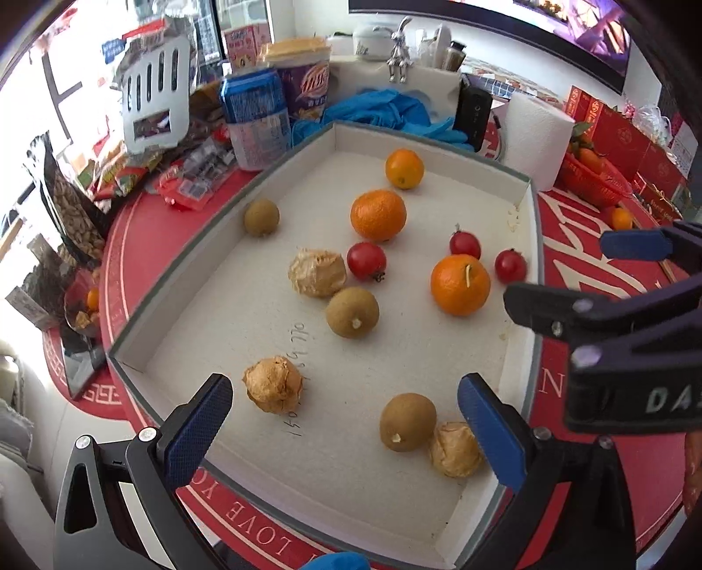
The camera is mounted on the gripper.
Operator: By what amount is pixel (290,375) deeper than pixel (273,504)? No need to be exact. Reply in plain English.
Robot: by 4 centimeters
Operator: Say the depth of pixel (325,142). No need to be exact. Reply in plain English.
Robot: Roughly 24 centimeters from the viewpoint.
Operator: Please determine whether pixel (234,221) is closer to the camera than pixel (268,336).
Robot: no
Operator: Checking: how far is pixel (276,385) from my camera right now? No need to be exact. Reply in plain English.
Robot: Its depth is about 12 centimeters.
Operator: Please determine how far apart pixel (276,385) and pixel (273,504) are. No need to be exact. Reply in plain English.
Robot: I'd say 5 centimeters.
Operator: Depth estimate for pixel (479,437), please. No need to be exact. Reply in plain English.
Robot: I'd say 8 centimeters.
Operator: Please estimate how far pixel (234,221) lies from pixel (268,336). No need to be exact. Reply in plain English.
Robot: Around 9 centimeters, point to point.
